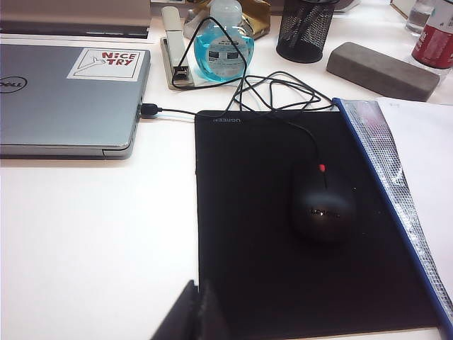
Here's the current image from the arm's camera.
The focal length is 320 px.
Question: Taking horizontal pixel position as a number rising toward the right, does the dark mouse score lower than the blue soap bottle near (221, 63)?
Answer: no

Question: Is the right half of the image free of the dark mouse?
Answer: no

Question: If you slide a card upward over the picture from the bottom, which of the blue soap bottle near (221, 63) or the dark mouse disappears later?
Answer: the blue soap bottle

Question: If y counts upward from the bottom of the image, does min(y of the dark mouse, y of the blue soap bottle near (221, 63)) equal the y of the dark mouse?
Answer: yes

